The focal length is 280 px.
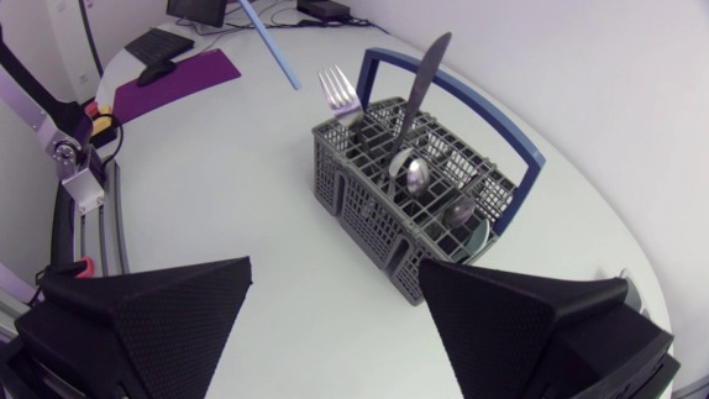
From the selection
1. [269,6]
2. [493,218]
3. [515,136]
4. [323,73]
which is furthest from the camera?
[269,6]

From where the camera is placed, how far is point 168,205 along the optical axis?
0.357 meters

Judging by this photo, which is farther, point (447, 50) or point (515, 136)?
point (447, 50)

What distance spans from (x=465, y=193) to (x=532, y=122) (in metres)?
0.540

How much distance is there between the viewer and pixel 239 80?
585 millimetres

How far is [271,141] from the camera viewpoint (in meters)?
0.462

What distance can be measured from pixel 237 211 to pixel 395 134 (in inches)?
9.30

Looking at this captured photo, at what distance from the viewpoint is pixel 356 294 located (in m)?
0.319

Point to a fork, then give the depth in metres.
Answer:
(340, 94), 0.233 metres

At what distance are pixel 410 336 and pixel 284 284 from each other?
16.0 cm

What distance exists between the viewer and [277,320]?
0.288 metres

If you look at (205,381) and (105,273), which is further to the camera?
(105,273)

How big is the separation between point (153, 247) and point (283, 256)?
190mm

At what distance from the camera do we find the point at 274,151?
0.447 metres

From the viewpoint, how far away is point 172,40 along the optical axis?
0.708 m

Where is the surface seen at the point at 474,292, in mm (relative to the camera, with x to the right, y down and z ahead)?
(32, 24, 66)

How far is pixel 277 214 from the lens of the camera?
375 mm

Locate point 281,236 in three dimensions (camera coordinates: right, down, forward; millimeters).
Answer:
(-95, 48, 354)
